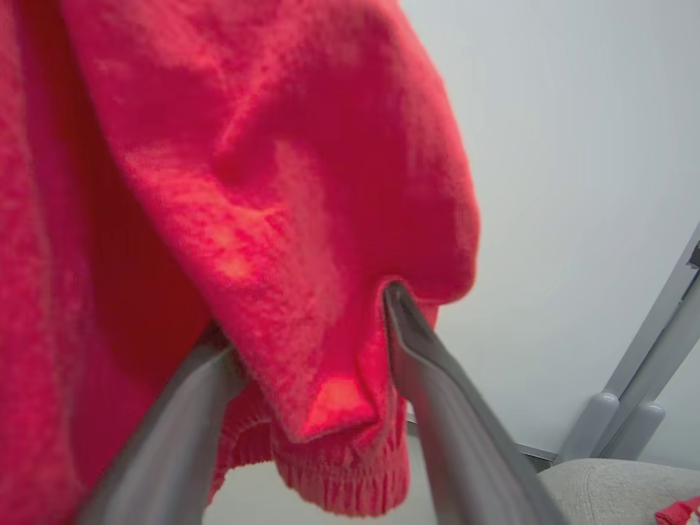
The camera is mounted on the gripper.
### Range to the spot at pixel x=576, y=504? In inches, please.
The camera is 13.3 inches from the spot at pixel x=576, y=504.

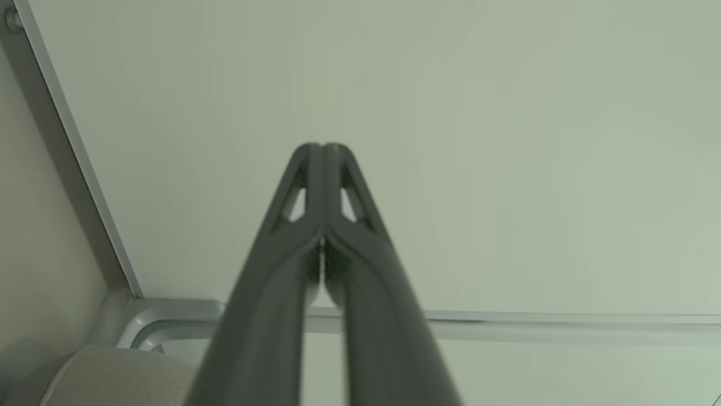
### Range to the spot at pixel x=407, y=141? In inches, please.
The camera is 26.7 inches from the spot at pixel x=407, y=141.

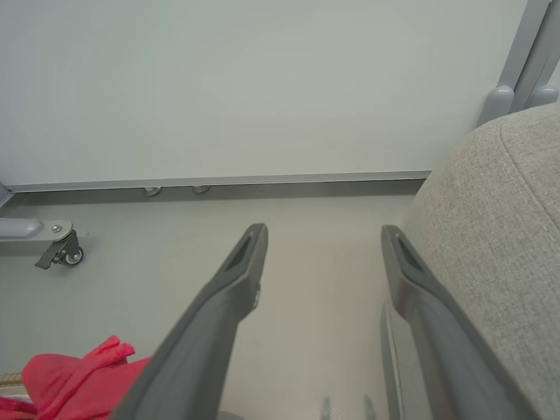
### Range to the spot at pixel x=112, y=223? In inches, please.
The camera is 25.4 inches from the spot at pixel x=112, y=223.

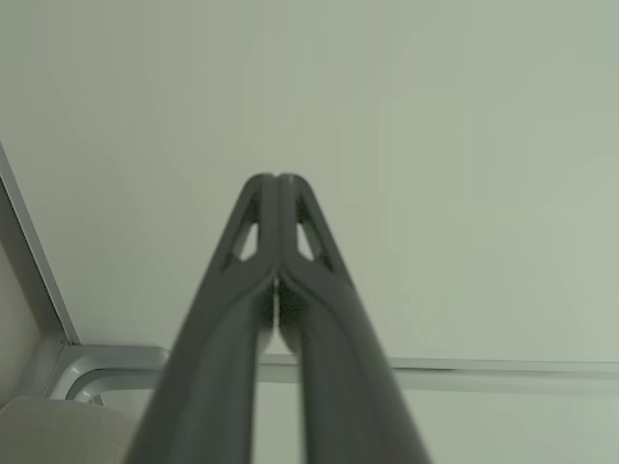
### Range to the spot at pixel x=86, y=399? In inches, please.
The camera is 37.2 inches from the spot at pixel x=86, y=399.

